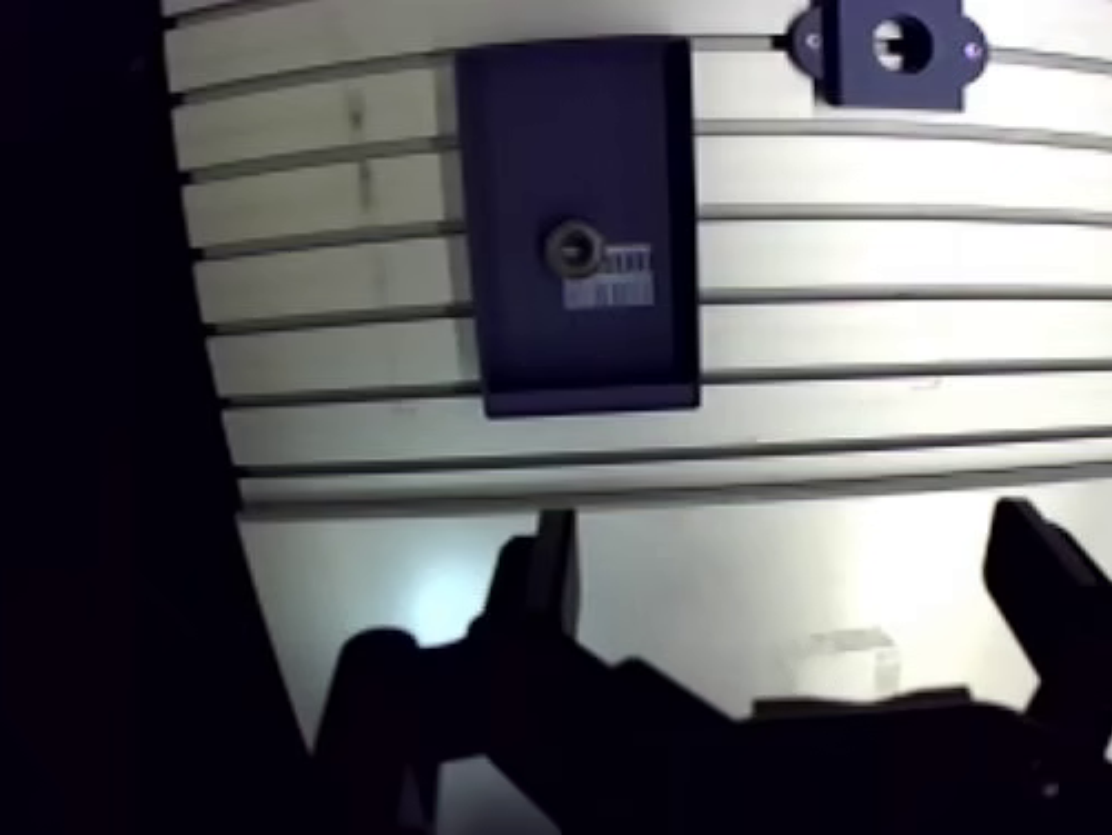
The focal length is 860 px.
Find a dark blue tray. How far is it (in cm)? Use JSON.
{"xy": [589, 134], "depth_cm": 45.4}
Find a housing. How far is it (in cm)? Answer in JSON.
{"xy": [893, 83], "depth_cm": 42.7}
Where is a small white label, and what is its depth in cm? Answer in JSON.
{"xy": [611, 278], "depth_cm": 48.6}
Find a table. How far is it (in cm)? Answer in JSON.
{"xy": [968, 356], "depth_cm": 51.4}
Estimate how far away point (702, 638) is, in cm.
57.9
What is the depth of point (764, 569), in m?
0.560
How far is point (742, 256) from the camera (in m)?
0.489
